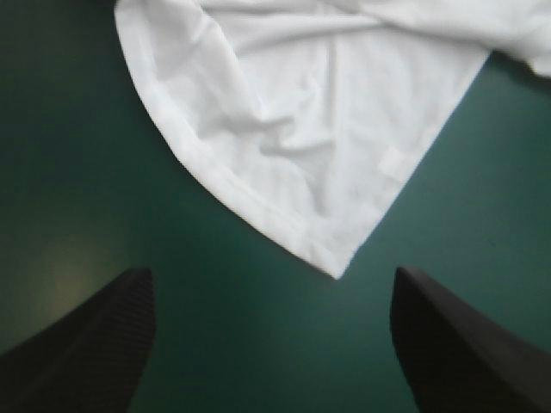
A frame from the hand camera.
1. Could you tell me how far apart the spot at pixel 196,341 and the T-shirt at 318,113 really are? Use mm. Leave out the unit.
176
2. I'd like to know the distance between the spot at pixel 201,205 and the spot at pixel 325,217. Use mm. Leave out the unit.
85
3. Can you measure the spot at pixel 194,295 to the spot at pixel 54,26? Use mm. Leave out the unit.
215
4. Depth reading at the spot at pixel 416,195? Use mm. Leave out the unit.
298
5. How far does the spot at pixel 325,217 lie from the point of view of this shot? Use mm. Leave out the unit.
292
